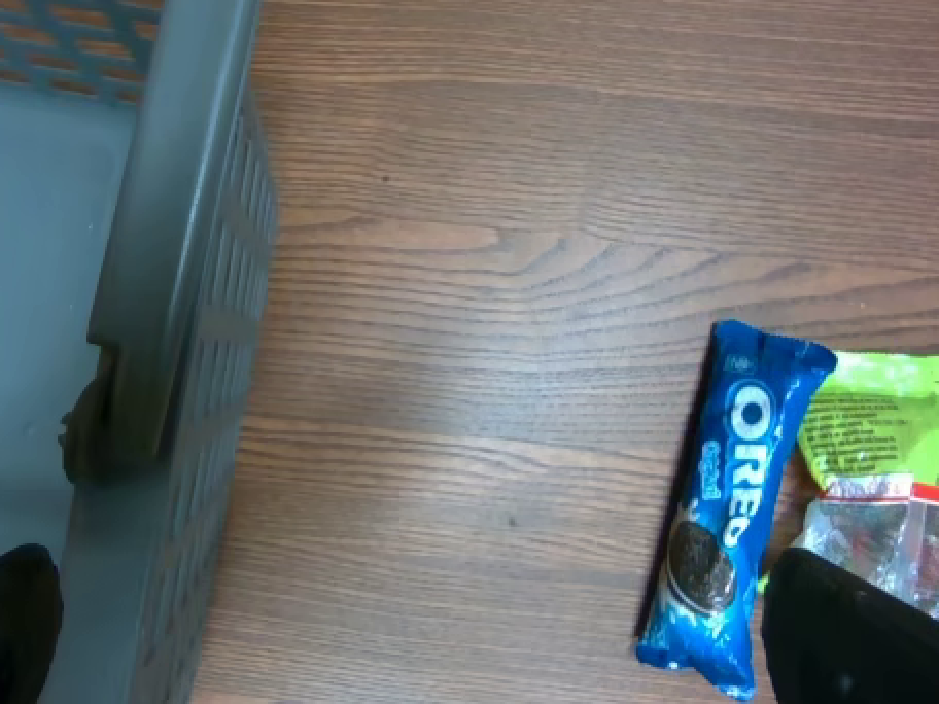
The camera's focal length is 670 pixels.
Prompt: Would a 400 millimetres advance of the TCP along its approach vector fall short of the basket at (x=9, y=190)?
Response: no

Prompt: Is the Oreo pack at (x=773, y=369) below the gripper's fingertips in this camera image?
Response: no

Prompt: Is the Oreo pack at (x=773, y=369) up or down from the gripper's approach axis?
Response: down

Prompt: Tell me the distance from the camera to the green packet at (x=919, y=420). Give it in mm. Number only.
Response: 358

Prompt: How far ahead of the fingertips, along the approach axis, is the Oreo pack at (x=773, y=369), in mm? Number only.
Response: 246

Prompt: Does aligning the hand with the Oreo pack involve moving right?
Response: yes

